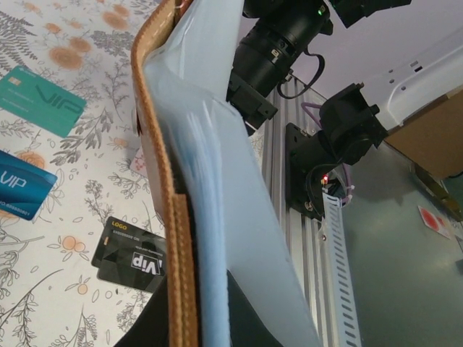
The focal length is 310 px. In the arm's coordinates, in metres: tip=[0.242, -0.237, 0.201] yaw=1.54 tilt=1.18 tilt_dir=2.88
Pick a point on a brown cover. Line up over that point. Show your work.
Brown cover: pixel (170, 202)
Spot straight below the gripper: below the picture
Error right in the picture: about -0.023 m
Error up in the picture: about 0.006 m
Picture right, in the arm's axes = (cos(yaw), sin(yaw)) = (cos(1.54), sin(1.54)) = (0.031, 1.000)
Picture up, in the arm's axes = (-sin(yaw), cos(yaw)) = (-1.000, 0.031)
Move = error right * picture right + error up * picture up = -0.023 * (0.031, 1.000) + 0.006 * (-1.000, 0.031) = (-0.007, -0.023) m
New position = tip + move = (0.242, -0.237) + (-0.007, -0.023) = (0.235, -0.260) m
Distance to move = sqrt((-0.007)^2 + (-0.023)^2) = 0.024 m
Lined up already (within 0.02 m)? 0.024 >= 0.02, so no
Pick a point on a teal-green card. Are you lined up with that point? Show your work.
Teal-green card: pixel (27, 95)
Spot straight below the gripper: below the picture
Error right in the picture: about -0.110 m
Error up in the picture: about 0.245 m
Picture right, in the arm's axes = (cos(yaw), sin(yaw)) = (cos(1.54), sin(1.54)) = (0.031, 1.000)
Picture up, in the arm's axes = (-sin(yaw), cos(yaw)) = (-1.000, 0.031)
Move = error right * picture right + error up * picture up = -0.110 * (0.031, 1.000) + 0.245 * (-1.000, 0.031) = (-0.248, -0.102) m
New position = tip + move = (0.242, -0.237) + (-0.248, -0.102) = (-0.006, -0.339) m
Distance to move = sqrt((-0.248)^2 + (-0.102)^2) = 0.268 m
Lined up (within 0.02 m)? 0.268 >= 0.02, so no
